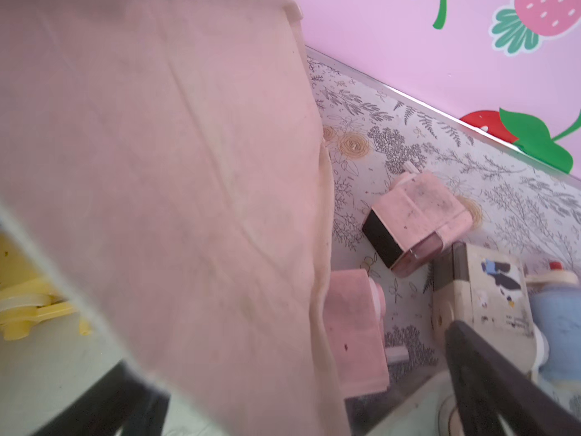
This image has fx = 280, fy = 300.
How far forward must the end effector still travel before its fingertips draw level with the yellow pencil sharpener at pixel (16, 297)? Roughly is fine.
The fingertips would draw level with the yellow pencil sharpener at pixel (16, 297) after a forward move of 9 cm.
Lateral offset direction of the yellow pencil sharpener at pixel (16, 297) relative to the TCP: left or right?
Measured against the claw, the yellow pencil sharpener at pixel (16, 297) lies left.
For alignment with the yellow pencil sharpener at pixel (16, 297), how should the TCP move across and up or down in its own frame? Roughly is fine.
In the gripper's frame, pointing the fingers straight at the yellow pencil sharpener at pixel (16, 297) calls for a shift of 22 cm left and 8 cm down.
